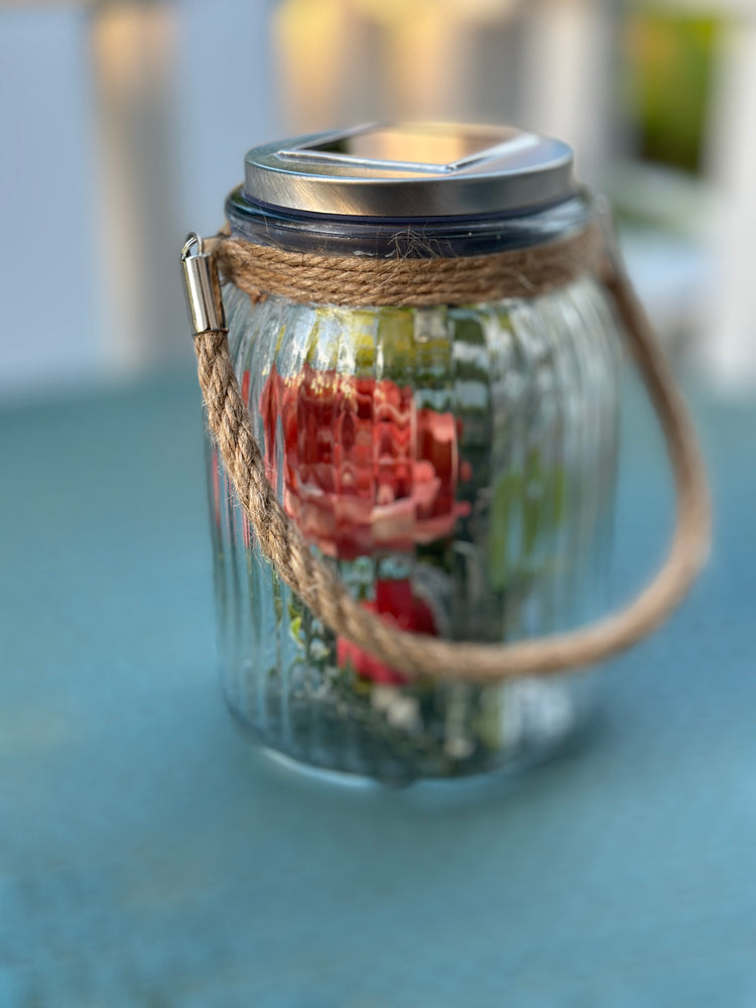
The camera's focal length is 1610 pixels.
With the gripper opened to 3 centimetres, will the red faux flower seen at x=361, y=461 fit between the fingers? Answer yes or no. no
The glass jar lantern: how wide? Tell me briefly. Best guess: 10.1 centimetres.
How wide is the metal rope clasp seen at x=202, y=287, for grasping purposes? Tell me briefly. Roughly 0.8 centimetres.
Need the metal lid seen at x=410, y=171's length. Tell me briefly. Around 7.4 centimetres, longest side.
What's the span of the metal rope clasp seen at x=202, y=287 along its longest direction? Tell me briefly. It comes to about 2.3 centimetres.
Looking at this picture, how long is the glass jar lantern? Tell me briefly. close to 16.0 centimetres
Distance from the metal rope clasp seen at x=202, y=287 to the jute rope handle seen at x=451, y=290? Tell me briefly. Around 5.7 centimetres.
